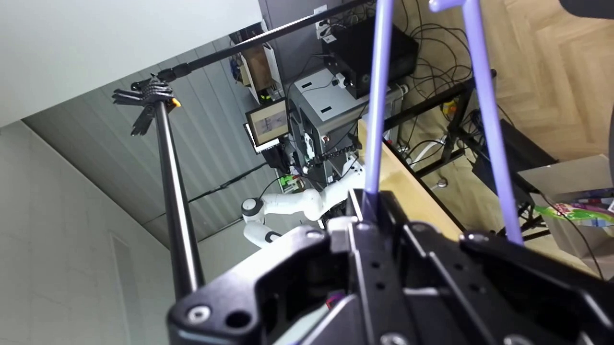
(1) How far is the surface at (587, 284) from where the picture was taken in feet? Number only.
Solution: 0.3
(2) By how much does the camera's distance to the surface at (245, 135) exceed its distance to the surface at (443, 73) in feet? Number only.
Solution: 5.6
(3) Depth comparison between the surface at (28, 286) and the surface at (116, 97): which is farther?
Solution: surface at (28, 286)
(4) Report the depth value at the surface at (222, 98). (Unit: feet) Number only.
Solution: 11.7
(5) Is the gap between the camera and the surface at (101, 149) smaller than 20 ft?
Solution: yep
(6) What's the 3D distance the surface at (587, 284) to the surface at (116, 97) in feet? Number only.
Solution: 2.6
